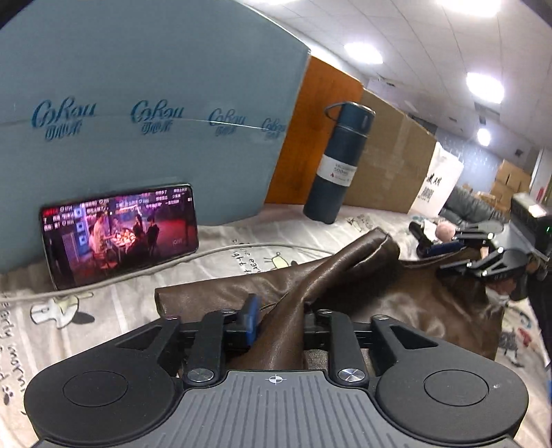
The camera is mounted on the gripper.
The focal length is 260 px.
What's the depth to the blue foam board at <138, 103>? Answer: 172 millimetres
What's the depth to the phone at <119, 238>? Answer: 196 millimetres
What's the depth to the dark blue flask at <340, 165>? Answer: 424 millimetres
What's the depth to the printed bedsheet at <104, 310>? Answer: 151 millimetres
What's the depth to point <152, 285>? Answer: 201 millimetres
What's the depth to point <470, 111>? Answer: 3695 millimetres
